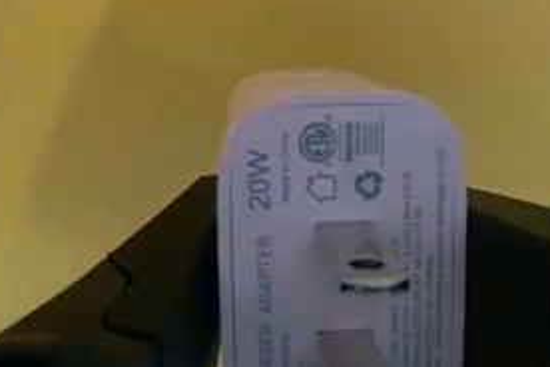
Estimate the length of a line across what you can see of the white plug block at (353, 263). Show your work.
True size ≈ 2.9 cm
Opposite edges: (220, 263), (463, 263)
Size in pixels = 463 - 220 = 243 px
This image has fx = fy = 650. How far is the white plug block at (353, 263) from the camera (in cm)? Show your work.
Distance = focal length × true size / size in pixels = 650 × 2.9 / 243 = 7.8 cm
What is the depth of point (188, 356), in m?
0.07
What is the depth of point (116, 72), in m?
0.13
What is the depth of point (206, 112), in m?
0.13
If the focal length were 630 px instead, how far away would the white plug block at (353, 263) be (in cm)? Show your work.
Distance = focal length × true size / size in pixels = 630 × 2.9 / 243 = 7.5 cm
